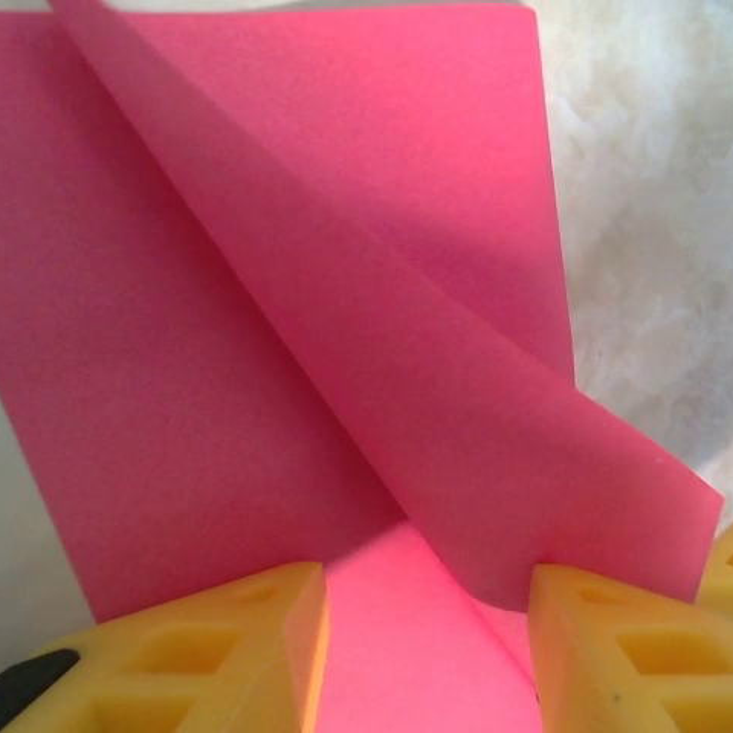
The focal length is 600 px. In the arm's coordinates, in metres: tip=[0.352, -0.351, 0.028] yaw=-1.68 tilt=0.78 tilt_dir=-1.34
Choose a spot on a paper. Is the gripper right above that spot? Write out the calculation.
Paper: pixel (326, 306)
Spot straight below the gripper: (393, 569)
Gap right in the picture ≈ -0.013 m
Gap up in the picture ≈ 0.045 m
Picture right, in the arm's axes = (cos(yaw), sin(yaw)) = (cos(-1.68), sin(-1.68)) = (-0.109, -0.994)
Picture up, in the arm's axes = (-sin(yaw), cos(yaw)) = (0.994, -0.109)
Move = gap right × picture right + gap up × picture up = -0.013 × (-0.109, -0.994) + 0.045 × (0.994, -0.109) = (0.046, 0.008) m
New position = tip + move = (0.352, -0.351) + (0.046, 0.008) = (0.398, -0.343) m
Distance to move = √(0.046² + 0.008²) = 0.047 m
Lined up (within 0.02 m)? 0.047 ≥ 0.02, so no
